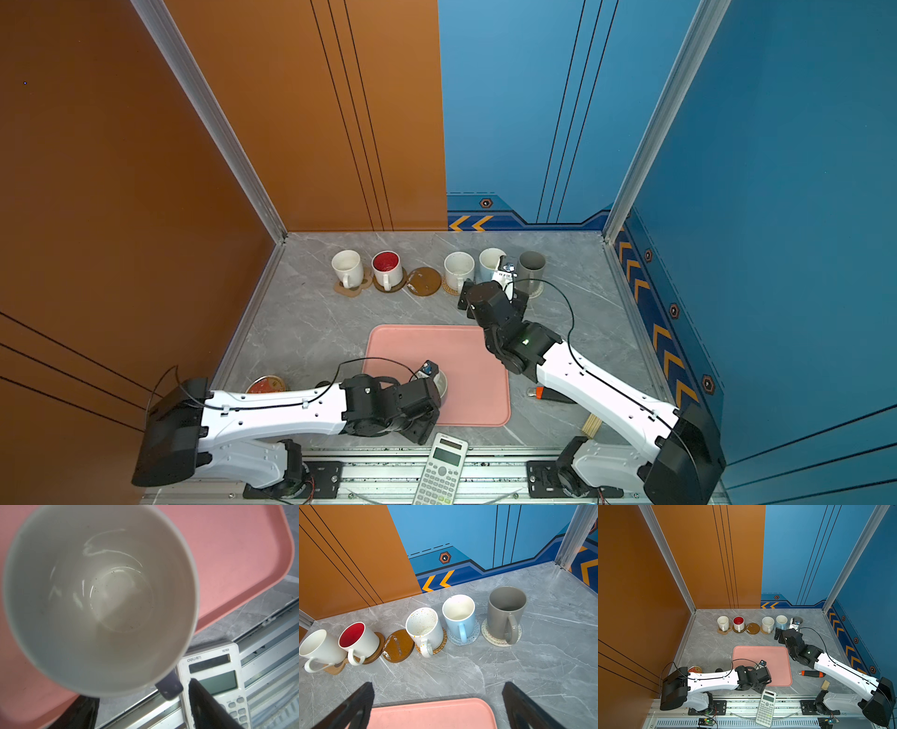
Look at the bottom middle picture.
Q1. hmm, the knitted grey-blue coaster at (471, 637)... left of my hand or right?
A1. To center on the knitted grey-blue coaster at (471, 637), the arm must translate right.

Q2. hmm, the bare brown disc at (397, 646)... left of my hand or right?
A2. To center on the bare brown disc at (397, 646), the arm must translate left.

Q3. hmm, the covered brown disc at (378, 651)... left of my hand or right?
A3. To center on the covered brown disc at (378, 651), the arm must translate left.

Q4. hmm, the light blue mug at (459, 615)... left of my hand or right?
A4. To center on the light blue mug at (459, 615), the arm must translate right.

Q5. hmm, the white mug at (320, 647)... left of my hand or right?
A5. To center on the white mug at (320, 647), the arm must translate left.

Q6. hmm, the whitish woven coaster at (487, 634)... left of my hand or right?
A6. To center on the whitish woven coaster at (487, 634), the arm must translate right.

